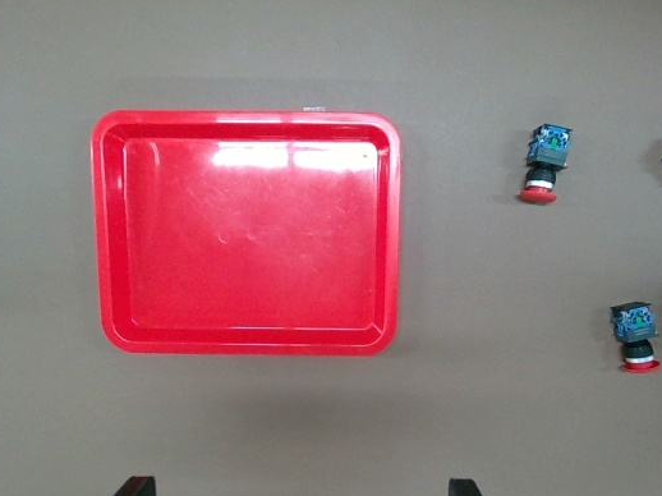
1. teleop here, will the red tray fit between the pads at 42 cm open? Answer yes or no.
yes
